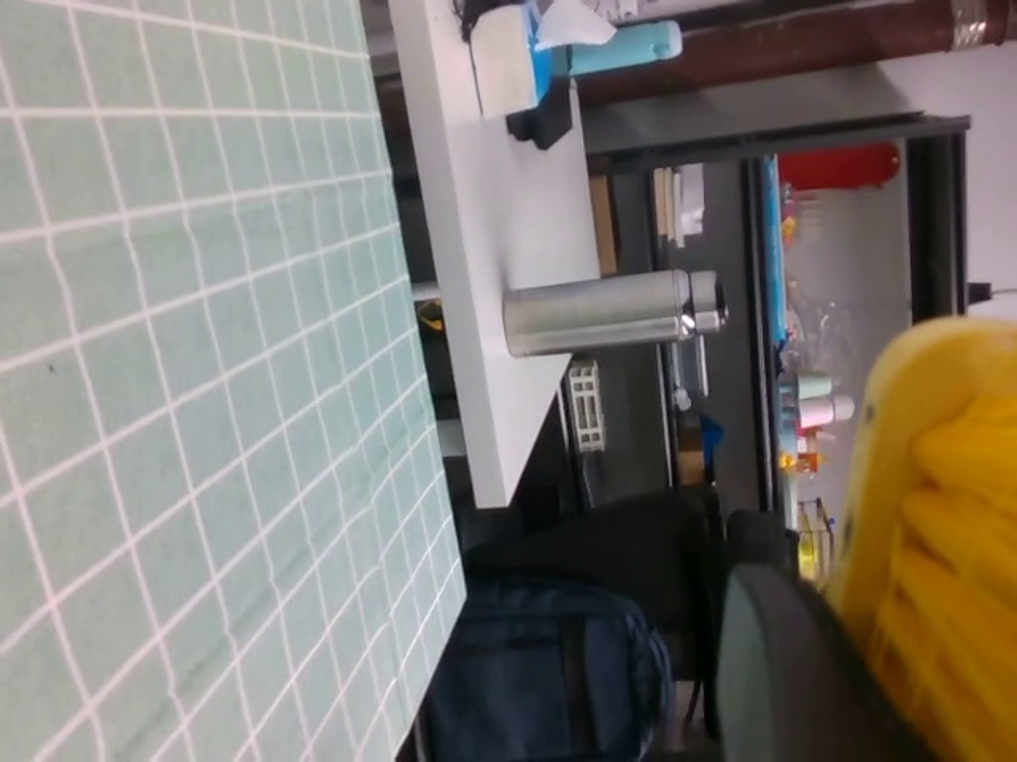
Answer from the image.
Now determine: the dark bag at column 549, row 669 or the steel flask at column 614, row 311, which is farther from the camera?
the dark bag
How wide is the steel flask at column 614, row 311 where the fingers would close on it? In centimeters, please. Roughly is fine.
7 cm
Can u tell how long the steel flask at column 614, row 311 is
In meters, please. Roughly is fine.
0.24 m
